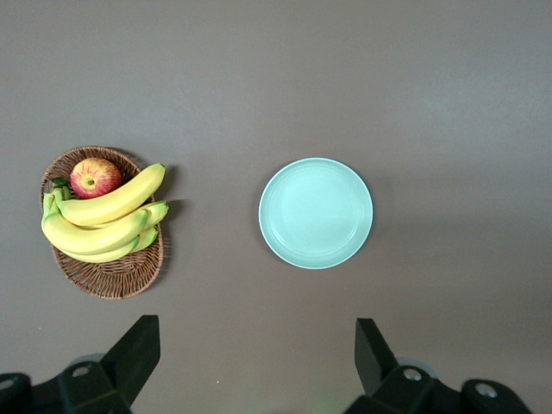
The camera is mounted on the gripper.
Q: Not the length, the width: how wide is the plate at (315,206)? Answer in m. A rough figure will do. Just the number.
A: 0.20
